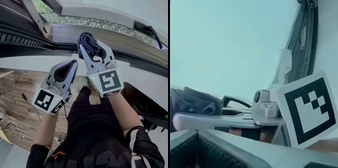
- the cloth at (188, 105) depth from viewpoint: 14 cm.
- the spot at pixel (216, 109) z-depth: 15 cm.
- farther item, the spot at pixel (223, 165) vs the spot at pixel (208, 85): The spot at pixel (208, 85).
